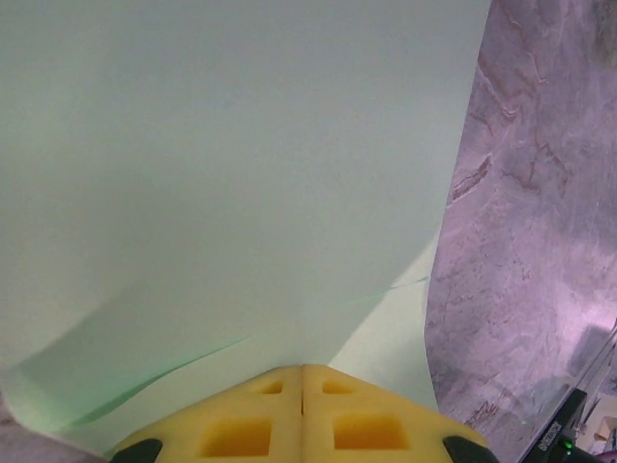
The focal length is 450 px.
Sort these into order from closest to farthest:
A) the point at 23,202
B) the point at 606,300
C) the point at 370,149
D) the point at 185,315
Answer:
1. the point at 23,202
2. the point at 185,315
3. the point at 370,149
4. the point at 606,300

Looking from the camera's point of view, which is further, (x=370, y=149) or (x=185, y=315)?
(x=370, y=149)

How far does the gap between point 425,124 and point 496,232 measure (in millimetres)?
71

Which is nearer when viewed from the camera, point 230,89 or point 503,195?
point 230,89

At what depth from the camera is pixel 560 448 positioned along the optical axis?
34.9 cm

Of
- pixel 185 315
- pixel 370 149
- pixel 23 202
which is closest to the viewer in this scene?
pixel 23 202

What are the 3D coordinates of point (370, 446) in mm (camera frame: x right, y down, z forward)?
(10, 35, 74)

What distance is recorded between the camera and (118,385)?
6.4 centimetres

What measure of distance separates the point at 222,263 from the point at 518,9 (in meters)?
0.12

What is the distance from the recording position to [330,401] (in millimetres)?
74

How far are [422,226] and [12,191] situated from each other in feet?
0.31

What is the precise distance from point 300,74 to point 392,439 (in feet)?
0.20

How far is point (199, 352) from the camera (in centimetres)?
7.3

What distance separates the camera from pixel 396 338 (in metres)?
0.12

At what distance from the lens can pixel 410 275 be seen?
121 mm

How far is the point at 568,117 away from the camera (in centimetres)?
19.0

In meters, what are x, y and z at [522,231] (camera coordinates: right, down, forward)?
(0.085, 0.000, 0.182)

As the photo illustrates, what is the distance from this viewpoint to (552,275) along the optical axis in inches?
9.43

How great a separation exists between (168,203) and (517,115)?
0.416 feet

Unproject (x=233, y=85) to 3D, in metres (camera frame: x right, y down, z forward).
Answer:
(-0.011, -0.021, 0.065)

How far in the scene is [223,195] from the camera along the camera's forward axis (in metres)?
0.07

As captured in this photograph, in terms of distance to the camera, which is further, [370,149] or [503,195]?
[503,195]

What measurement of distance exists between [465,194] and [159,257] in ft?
0.32
